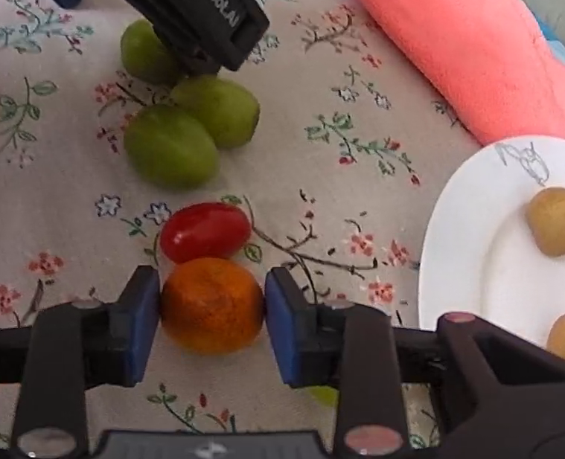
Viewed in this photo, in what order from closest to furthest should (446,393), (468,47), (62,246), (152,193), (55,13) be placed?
(446,393), (62,246), (152,193), (55,13), (468,47)

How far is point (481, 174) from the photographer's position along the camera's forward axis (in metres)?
0.231

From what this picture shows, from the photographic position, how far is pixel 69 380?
0.231 feet

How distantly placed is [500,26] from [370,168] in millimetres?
135

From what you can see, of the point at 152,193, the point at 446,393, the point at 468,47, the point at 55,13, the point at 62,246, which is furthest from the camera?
the point at 468,47

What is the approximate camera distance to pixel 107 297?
6.90 inches

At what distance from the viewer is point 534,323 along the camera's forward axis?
0.210 meters

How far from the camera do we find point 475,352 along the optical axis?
0.267ft

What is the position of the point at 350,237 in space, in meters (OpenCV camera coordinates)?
(0.026, 0.003, 0.213)

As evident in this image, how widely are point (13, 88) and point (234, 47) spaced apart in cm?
11.1

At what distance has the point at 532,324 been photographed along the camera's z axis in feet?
0.690

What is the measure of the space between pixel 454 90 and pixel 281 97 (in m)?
0.095

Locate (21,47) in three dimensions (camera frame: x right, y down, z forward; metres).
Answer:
(-0.118, -0.081, 0.221)

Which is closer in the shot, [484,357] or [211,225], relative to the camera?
[484,357]

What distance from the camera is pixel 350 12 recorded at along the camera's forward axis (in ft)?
0.993

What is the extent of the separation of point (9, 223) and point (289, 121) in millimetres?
124

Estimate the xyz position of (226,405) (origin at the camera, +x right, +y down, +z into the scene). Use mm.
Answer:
(-16, 56, 168)

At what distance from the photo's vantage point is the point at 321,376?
0.337ft

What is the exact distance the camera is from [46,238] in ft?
0.590

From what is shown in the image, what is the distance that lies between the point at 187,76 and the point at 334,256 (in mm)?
91

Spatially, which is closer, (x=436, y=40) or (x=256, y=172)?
(x=256, y=172)

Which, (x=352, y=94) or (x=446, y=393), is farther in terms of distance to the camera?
(x=352, y=94)

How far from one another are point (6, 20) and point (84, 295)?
0.148m
